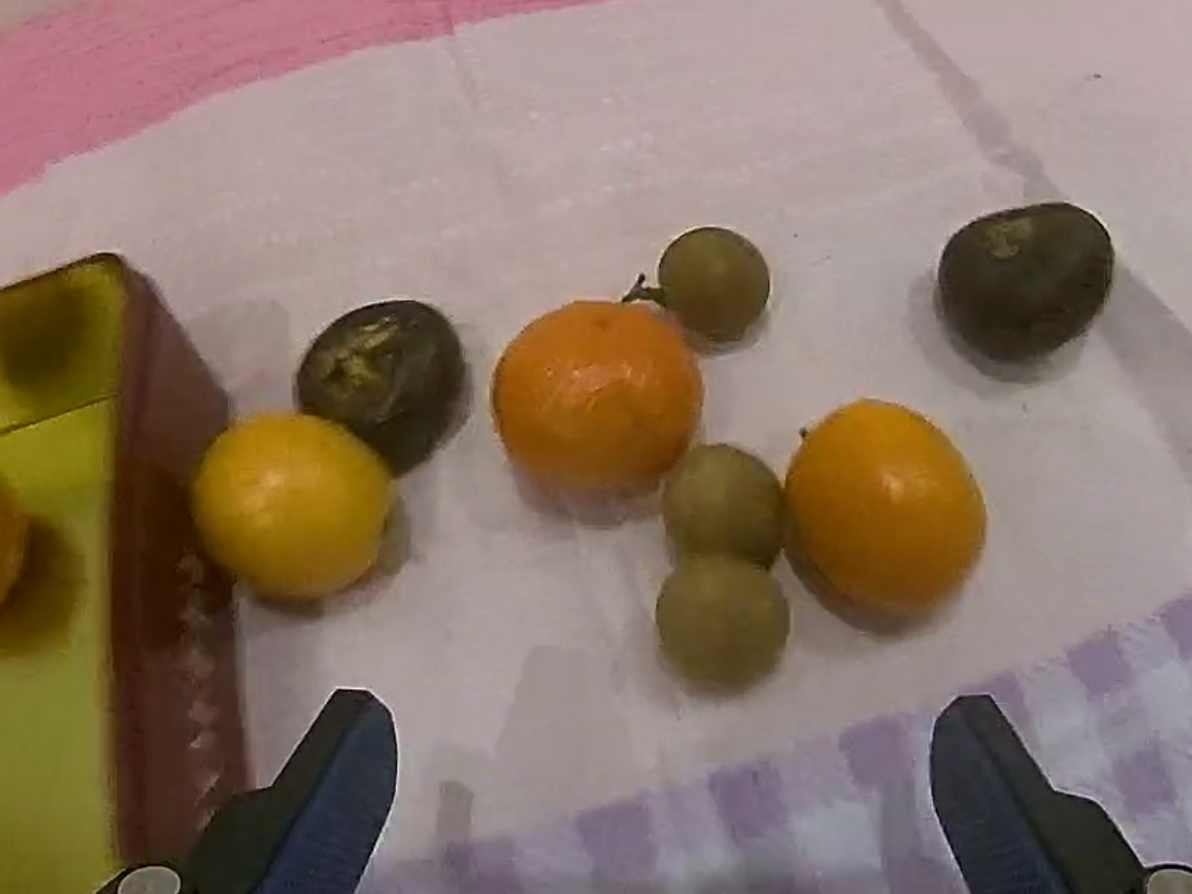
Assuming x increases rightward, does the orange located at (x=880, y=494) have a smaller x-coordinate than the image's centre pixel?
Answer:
no
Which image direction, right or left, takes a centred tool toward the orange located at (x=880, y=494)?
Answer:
right
